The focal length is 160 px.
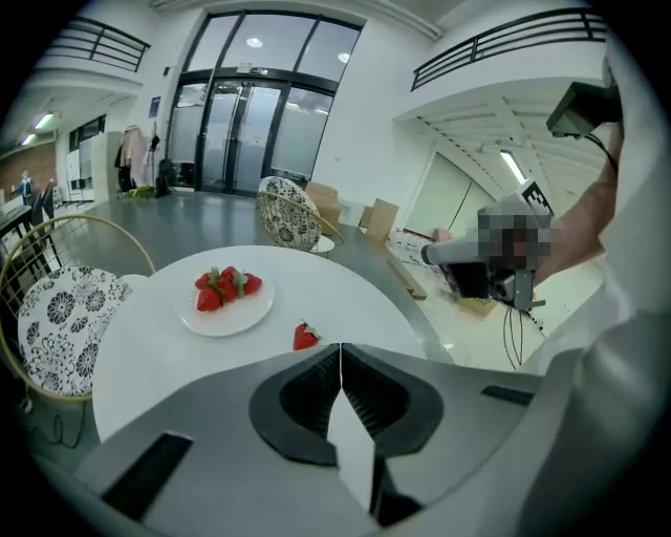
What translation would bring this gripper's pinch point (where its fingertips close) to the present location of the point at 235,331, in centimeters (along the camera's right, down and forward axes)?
(-13.1, 2.4, 5.5)

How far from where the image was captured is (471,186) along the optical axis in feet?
11.116

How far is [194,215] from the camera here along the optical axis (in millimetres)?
1910

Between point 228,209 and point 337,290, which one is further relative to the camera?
point 228,209

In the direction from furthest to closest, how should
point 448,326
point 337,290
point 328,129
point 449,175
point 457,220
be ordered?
point 457,220
point 449,175
point 328,129
point 448,326
point 337,290

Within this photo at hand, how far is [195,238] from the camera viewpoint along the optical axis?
60.46 inches

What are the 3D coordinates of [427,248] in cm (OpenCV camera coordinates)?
(10.4, -2.3, 16.9)

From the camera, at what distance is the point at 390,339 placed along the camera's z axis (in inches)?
9.29

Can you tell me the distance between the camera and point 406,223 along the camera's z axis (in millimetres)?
3779

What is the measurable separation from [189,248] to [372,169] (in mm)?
3334

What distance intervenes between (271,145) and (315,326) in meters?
3.693

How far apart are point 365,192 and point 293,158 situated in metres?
1.656

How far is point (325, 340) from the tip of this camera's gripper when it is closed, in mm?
107

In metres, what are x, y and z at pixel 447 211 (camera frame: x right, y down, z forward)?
(3.020, -1.559, 3.745)

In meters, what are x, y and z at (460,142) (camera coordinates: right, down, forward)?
(2.656, -2.715, 2.362)

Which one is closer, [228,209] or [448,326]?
[448,326]

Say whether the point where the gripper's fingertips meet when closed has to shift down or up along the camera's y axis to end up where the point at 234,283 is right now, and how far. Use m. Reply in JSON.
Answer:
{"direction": "up", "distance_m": 0.031}

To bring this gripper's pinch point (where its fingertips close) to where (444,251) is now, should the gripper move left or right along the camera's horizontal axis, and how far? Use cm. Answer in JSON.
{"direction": "right", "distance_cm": 11.0}

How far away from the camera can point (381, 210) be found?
3338 mm

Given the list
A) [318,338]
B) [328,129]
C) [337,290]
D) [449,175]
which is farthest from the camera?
[449,175]

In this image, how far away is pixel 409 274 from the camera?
2460mm

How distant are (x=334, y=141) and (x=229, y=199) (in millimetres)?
2414

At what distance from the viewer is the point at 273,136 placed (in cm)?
249.2

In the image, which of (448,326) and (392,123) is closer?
(448,326)

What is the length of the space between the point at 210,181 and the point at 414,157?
447.4cm

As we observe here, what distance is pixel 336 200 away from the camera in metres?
2.411

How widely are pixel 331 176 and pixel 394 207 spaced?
154.5 cm
